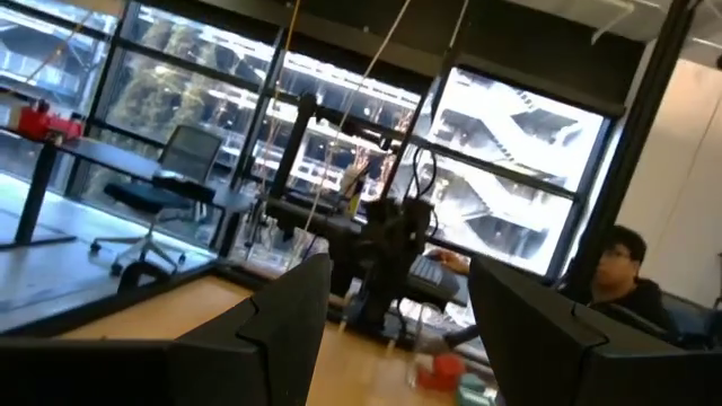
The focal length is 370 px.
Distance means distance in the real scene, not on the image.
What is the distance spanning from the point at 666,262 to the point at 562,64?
6.394 feet

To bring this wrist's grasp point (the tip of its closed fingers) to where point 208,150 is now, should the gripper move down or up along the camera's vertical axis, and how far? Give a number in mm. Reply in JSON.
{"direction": "up", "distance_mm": 481}

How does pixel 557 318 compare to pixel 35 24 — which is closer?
pixel 557 318

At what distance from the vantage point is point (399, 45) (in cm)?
341.6

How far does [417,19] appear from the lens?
3.38 meters

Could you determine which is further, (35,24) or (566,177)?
(35,24)

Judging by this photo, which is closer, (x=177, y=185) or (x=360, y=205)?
(x=360, y=205)

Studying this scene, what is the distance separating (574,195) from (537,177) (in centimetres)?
37.9

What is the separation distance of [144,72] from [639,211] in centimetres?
484.3

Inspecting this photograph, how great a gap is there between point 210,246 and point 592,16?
13.317 feet

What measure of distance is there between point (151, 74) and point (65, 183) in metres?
1.38

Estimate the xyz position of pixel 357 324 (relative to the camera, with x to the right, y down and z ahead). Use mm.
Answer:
(-15, 246, 762)

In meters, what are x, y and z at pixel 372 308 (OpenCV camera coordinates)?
(0.018, 0.215, 0.770)

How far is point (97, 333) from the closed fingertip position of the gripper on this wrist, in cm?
51.8

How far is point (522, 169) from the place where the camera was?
3424mm

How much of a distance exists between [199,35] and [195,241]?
205.7cm

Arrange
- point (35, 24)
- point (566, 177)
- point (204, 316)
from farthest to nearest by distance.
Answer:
point (35, 24) → point (566, 177) → point (204, 316)

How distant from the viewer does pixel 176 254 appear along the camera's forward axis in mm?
3057

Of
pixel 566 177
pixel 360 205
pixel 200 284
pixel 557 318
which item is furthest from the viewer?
pixel 566 177

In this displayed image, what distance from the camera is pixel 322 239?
120.7cm

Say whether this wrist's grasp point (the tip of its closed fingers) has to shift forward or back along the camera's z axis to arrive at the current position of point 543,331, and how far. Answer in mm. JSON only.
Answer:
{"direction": "back", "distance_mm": 42}

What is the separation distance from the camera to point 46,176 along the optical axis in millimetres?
2407

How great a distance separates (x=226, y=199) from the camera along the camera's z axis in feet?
7.21

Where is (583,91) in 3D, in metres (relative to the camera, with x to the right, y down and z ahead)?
(1.996, -1.044, 3.292)

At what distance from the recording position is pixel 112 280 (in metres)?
2.42

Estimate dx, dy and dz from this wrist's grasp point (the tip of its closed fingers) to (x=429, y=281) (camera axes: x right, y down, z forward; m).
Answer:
(0.185, 0.206, 0.992)

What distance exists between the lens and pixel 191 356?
0.127ft
